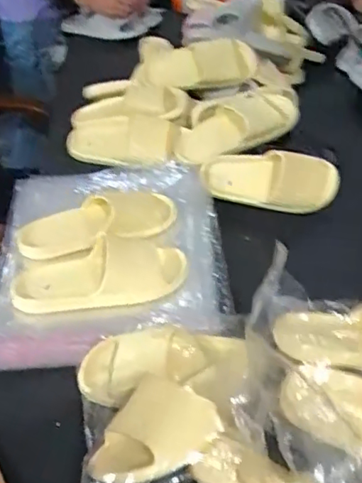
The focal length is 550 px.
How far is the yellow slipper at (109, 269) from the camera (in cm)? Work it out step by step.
Edges: (12, 281), (187, 264)
Real span across the view ≈ 27.2 cm
Span in the image = √((187 - 12)² + (281 - 264)²) = 176 px
Depth = focal length · real span / span in the image = 550 · 27.2 / 176 = 85.0 cm
